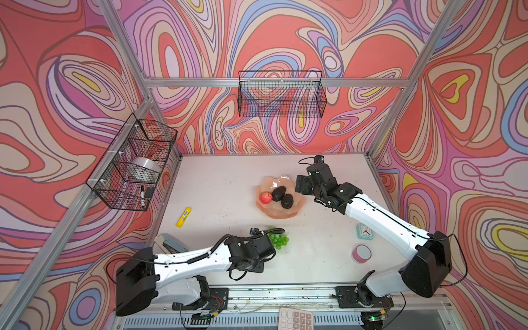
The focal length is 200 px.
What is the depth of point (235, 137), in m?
1.184
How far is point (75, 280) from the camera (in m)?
0.589
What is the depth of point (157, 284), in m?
0.426
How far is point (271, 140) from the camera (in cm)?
120.9
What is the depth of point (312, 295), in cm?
76.5
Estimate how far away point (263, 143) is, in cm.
122.6
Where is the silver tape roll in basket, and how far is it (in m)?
(149, 167), 0.755 m
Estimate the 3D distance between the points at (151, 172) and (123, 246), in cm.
33.0
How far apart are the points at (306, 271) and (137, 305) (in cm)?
60.9
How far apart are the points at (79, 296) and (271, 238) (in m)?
0.630
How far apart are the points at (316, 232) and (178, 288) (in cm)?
60.6
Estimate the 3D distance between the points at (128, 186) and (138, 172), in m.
0.097
